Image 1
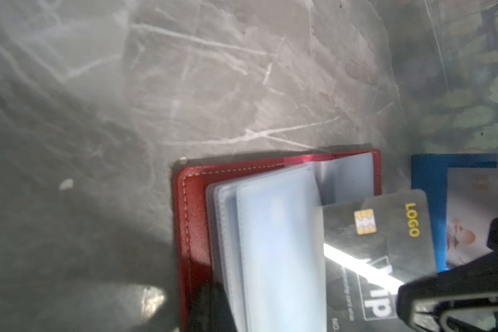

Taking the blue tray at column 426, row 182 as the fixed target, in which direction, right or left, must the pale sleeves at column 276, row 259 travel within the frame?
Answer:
Right
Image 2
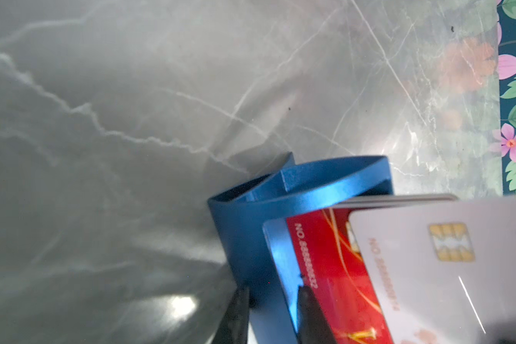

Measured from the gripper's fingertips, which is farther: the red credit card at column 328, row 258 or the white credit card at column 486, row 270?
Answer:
The white credit card
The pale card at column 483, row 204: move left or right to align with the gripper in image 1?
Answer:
Left
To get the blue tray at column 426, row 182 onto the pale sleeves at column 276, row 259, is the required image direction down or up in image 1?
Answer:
Down
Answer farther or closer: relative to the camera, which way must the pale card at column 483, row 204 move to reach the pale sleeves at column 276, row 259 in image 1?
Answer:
Closer
